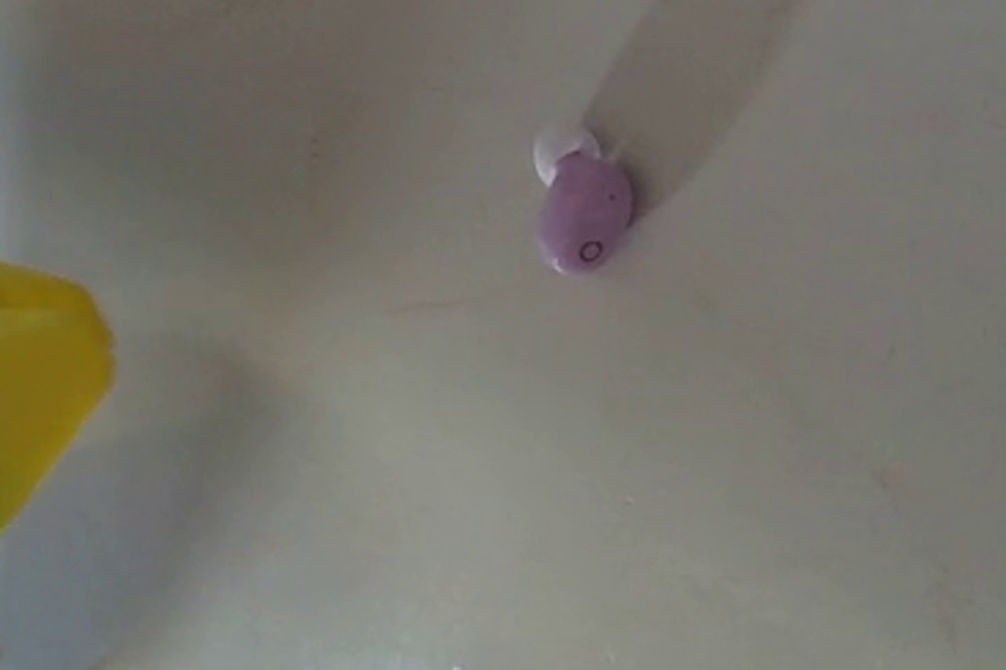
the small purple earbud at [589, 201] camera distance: 19.1 centimetres
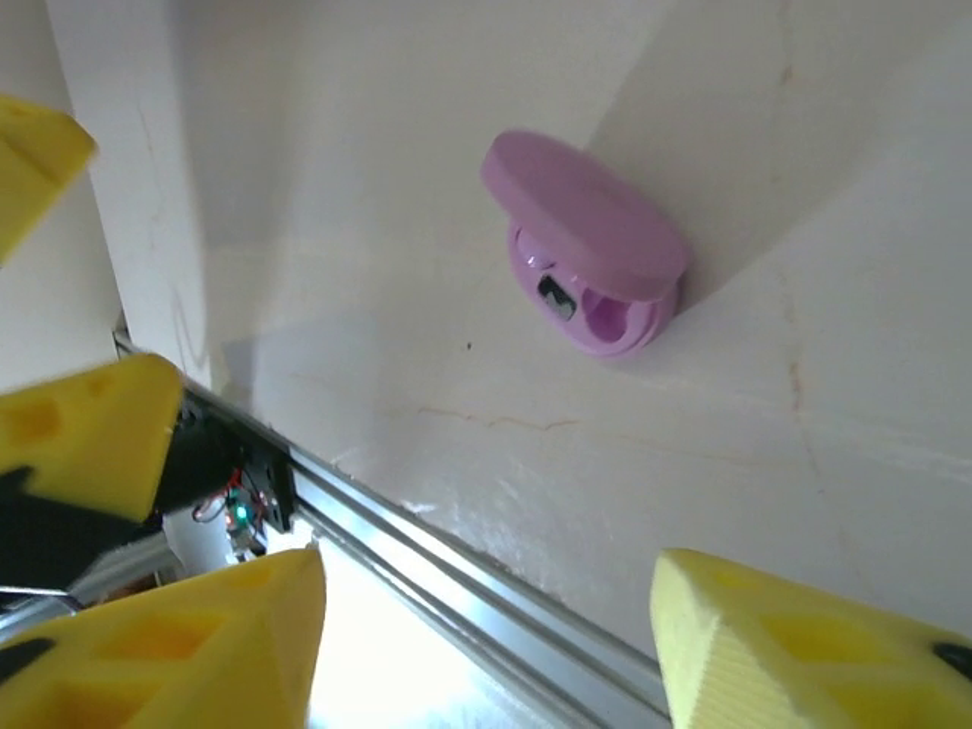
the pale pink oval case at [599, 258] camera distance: 13.2 centimetres
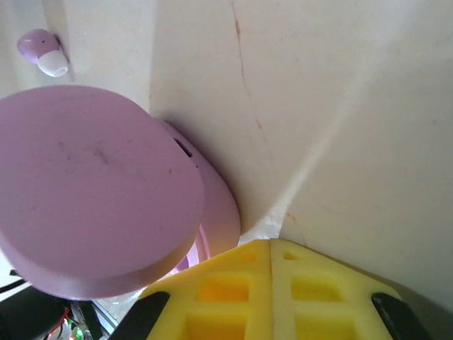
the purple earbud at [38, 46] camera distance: 14.8 centimetres
